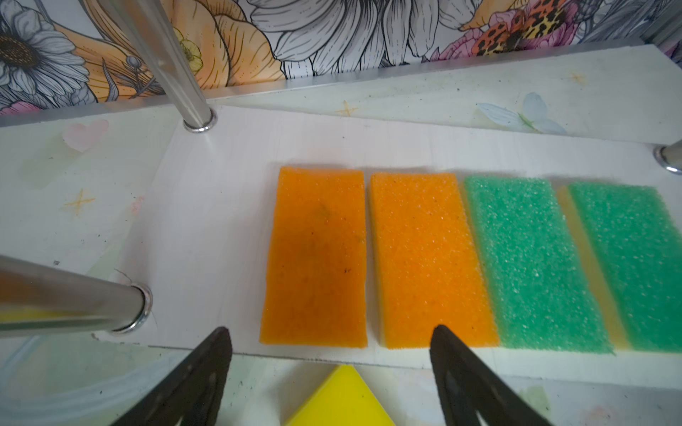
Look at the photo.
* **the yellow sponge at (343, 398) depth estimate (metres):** 0.18
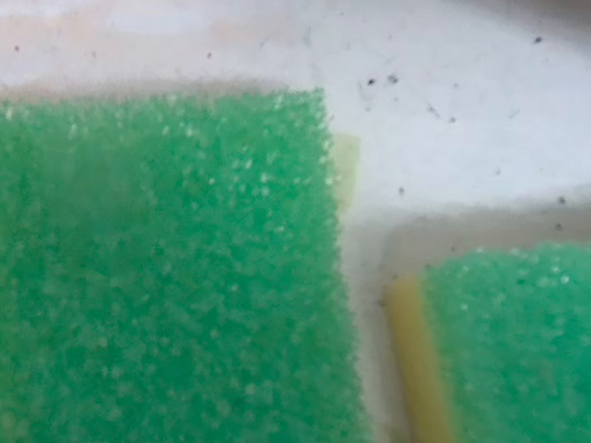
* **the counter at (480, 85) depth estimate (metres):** 0.15
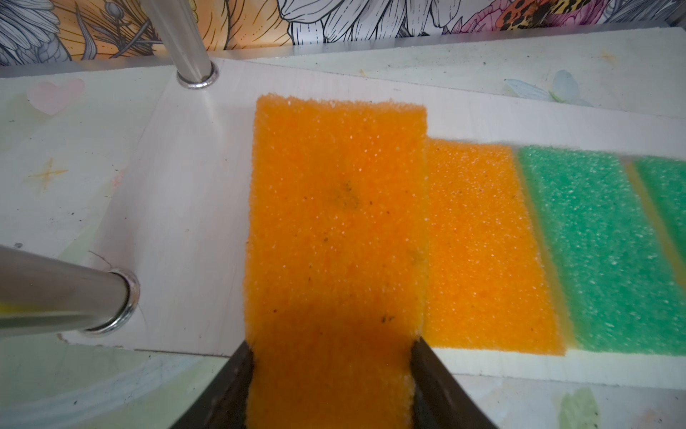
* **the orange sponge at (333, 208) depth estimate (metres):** 0.08
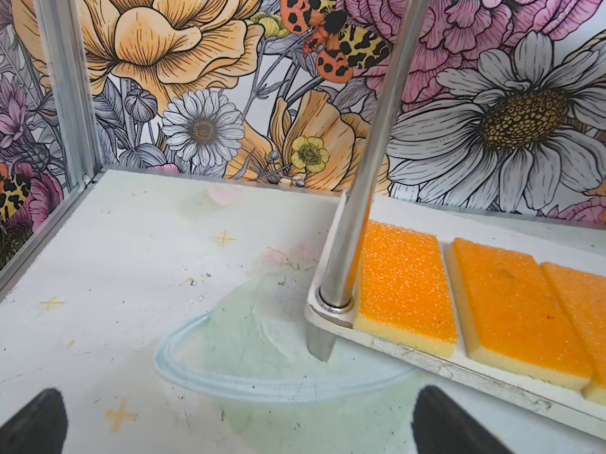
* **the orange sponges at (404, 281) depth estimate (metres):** 0.31
